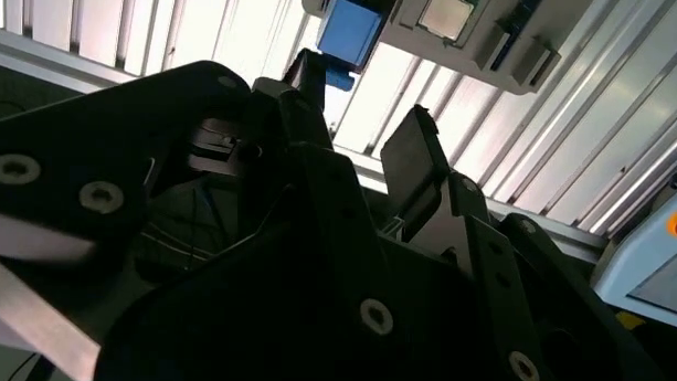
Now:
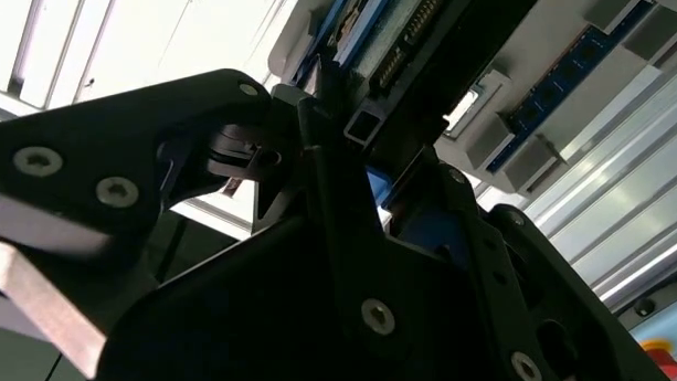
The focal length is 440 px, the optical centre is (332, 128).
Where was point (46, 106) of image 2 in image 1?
[142, 74]
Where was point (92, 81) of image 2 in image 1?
[173, 49]
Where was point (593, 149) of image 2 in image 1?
[589, 43]
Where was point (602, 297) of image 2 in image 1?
[630, 185]
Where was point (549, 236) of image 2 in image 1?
[567, 131]
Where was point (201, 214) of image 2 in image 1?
hidden
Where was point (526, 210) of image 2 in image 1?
[541, 109]
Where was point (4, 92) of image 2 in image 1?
[111, 67]
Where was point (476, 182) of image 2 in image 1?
[491, 89]
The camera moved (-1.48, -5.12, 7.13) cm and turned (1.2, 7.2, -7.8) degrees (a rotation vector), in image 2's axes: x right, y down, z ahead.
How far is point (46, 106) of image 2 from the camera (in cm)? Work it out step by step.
Same point in image 1: (142, 74)
Lens distortion: small
Without the rotation = (142, 74) rotated by (-1.2, -7.2, 7.8) degrees = (82, 49)
Disparity in y = 49 - 106 = -57 px
Pixels from centre = 49 - 128 = -79 px
Depth = (focal length * move down - pixels from centre * move ahead) / disparity = (440 * (-5.12) - (-79) * 7.13) / (-57) = (-2252.8 - (-563.27)) / (-57) = -1689.53 / (-57) = 29.6 cm
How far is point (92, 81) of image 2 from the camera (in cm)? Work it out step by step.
Same point in image 1: (173, 49)
Lens distortion: small
Without the rotation = (173, 49) rotated by (-1.2, -7.2, 7.8) degrees = (121, 29)
Disparity in y = 29 - 81 = -52 px
Pixels from centre = 29 - 128 = -99 px
Depth = (focal length * move down - pixels from centre * move ahead) / disparity = (440 * (-5.12) - (-99) * 7.13) / (-52) = (-2252.8 - (-705.87)) / (-52) = -1546.93 / (-52) = 29.7 cm
